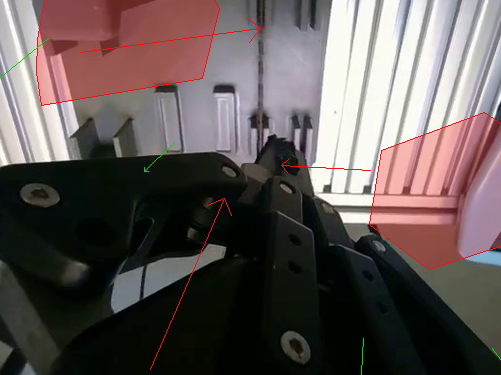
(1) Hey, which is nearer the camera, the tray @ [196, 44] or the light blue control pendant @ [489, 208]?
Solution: The tray.
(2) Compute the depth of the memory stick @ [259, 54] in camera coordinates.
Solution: Around 296 mm.
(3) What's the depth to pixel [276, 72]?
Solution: Around 304 mm.
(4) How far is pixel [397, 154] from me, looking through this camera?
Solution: Around 350 mm.
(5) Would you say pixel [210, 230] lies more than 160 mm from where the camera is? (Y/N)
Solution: N.
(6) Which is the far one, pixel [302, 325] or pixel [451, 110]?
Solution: Pixel [451, 110].
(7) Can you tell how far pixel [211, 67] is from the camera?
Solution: Around 302 mm.
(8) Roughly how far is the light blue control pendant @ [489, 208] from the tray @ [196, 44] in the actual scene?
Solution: Around 297 mm.
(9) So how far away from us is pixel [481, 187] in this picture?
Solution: Around 329 mm.
